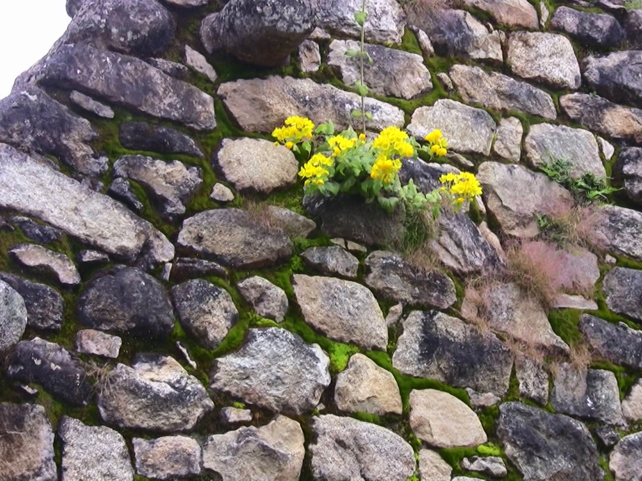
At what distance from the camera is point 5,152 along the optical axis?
98.5 inches

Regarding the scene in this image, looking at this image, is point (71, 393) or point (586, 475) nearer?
point (71, 393)

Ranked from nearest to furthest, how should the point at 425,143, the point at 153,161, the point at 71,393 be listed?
the point at 71,393, the point at 153,161, the point at 425,143

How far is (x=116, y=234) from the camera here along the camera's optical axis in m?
2.54

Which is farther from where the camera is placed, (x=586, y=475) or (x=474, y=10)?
(x=474, y=10)

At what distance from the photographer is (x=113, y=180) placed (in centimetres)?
265

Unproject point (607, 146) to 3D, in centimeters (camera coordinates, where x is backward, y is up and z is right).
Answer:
(-376, 46, 141)

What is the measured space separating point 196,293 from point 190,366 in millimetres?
245

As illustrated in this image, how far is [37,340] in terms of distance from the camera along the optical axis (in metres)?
2.23

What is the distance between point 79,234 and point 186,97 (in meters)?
0.73

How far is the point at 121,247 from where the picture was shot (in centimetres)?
252

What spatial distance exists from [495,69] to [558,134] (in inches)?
17.3

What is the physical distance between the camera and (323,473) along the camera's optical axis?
7.81ft

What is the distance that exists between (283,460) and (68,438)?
613 mm

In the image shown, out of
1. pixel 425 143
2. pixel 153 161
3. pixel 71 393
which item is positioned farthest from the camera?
pixel 425 143

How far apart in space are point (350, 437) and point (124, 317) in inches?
31.5

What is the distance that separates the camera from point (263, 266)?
2.73m

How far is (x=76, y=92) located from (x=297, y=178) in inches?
33.4

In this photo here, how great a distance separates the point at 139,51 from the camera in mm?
2922

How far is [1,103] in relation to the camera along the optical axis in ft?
8.68

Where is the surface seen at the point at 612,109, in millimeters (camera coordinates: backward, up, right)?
(-3863, 664, 1471)

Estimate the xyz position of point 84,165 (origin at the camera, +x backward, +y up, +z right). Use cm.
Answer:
(-263, 25, -78)

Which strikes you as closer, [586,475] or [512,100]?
[586,475]
